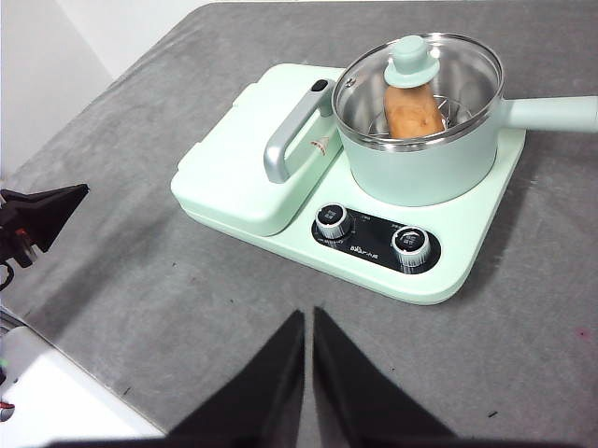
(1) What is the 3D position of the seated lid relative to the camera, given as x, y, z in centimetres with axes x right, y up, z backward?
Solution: (9.8, 12.6, -37.4)
